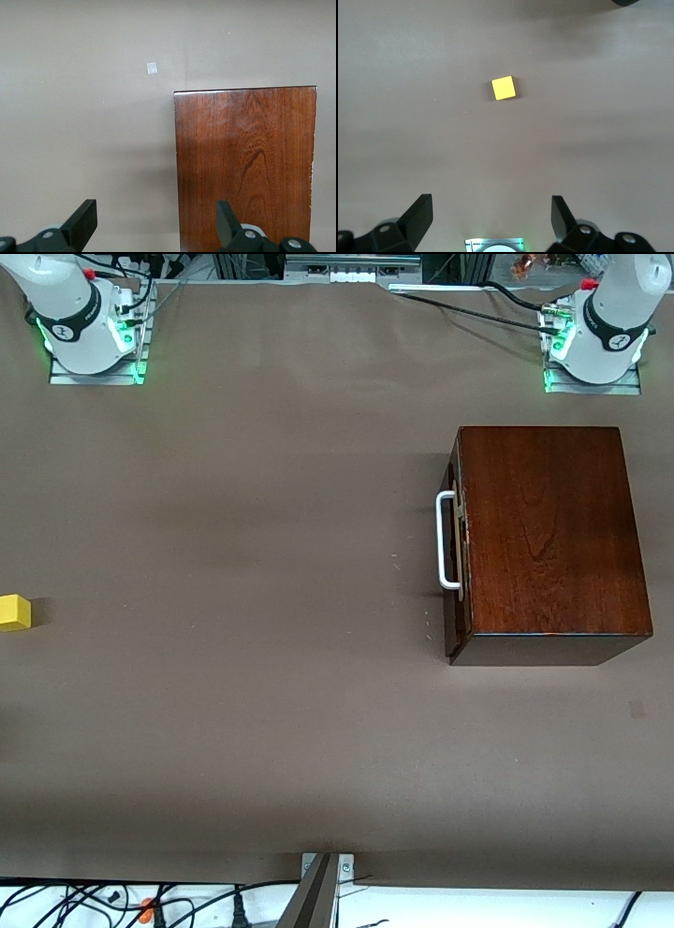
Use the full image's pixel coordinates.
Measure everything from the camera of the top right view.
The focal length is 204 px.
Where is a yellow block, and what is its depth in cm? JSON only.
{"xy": [504, 87], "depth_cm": 49.9}
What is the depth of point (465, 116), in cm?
56.8
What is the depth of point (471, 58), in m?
0.53
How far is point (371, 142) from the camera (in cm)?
59.6
